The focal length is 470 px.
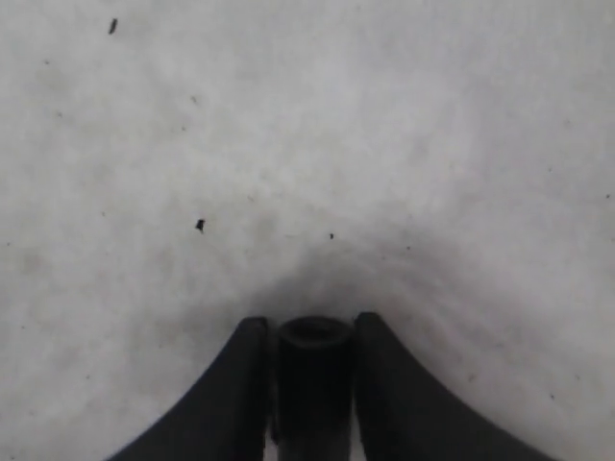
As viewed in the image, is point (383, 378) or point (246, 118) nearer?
point (383, 378)

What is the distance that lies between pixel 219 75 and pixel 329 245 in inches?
1.84

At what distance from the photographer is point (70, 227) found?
0.11 m

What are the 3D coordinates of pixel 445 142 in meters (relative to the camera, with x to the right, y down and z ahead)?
(0.030, -0.016, 0.109)

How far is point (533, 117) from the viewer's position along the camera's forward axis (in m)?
0.11

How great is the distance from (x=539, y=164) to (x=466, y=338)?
4.5 cm

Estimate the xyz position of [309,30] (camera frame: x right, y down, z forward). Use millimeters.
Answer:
(-1, -40, 105)

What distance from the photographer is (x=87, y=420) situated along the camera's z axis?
0.12 meters

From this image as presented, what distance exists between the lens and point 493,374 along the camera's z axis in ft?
0.39

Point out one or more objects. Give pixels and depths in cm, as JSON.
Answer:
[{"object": "black sleeve", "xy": [311, 376], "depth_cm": 10.2}]

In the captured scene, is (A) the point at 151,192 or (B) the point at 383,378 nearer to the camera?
(B) the point at 383,378

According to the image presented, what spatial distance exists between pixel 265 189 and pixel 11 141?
60mm

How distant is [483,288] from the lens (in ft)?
0.38

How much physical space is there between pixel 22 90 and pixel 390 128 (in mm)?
84

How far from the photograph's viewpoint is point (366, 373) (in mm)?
100

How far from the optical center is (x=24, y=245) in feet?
0.38

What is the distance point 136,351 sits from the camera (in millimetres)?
119
